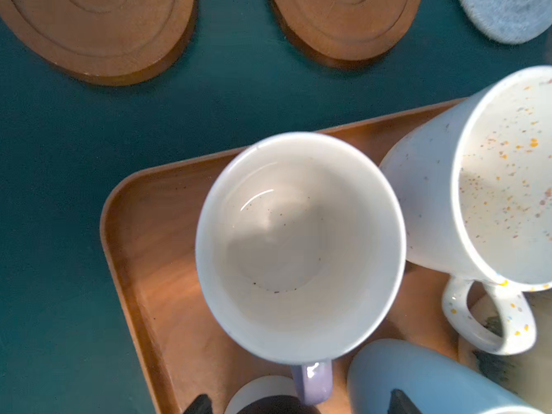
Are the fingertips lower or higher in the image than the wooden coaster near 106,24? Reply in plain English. In the image, the fingertips appear lower than the wooden coaster near 106,24.
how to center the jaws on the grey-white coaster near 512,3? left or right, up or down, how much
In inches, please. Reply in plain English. Just 6.4 in to the right and 5.7 in up.
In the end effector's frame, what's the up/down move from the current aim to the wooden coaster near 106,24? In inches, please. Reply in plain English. Estimate: 4.8 in up.
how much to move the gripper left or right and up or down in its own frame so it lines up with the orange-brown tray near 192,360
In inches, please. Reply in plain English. Aligning the claw with the orange-brown tray near 192,360 in the gripper's frame takes 2.8 in to the left and 2.5 in down.
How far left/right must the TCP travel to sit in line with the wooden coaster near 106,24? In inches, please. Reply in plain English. About 4.2 in to the left.
